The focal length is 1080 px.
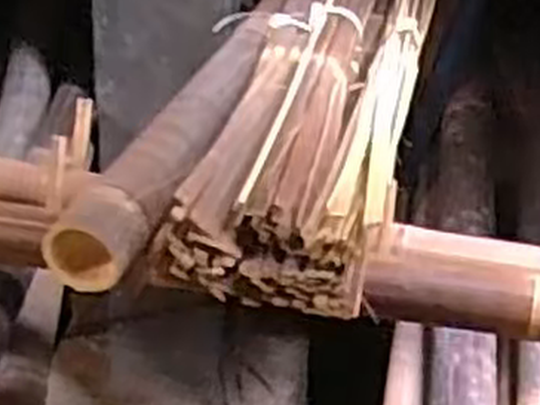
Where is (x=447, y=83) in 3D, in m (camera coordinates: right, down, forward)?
(0.321, -0.215, 1.948)

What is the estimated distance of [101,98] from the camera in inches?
68.15

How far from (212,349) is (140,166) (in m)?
1.027

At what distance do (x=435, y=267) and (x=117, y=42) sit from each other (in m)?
0.850

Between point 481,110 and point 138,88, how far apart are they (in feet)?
1.980

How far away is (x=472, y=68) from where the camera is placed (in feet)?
6.319

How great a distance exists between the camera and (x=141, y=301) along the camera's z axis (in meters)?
1.957

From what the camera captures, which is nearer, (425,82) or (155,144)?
(155,144)

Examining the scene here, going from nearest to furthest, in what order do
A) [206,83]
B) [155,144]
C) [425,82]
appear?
[155,144] < [206,83] < [425,82]

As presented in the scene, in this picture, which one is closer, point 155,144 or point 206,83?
point 155,144

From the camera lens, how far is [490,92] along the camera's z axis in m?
1.905

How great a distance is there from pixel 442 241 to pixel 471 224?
23.26 inches

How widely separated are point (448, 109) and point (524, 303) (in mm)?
980

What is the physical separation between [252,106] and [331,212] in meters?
0.230

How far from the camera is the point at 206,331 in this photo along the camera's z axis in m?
2.031

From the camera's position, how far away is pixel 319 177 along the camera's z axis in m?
1.000

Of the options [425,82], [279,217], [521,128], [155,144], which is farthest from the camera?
[425,82]

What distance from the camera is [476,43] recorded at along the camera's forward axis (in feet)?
6.289

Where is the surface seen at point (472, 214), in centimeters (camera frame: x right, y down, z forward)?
(31.4, 1.8, 166.1)

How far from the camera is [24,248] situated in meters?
1.119

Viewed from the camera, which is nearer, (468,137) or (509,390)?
(509,390)

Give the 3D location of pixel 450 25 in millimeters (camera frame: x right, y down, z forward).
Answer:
(324, -318, 1935)

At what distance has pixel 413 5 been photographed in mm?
1441
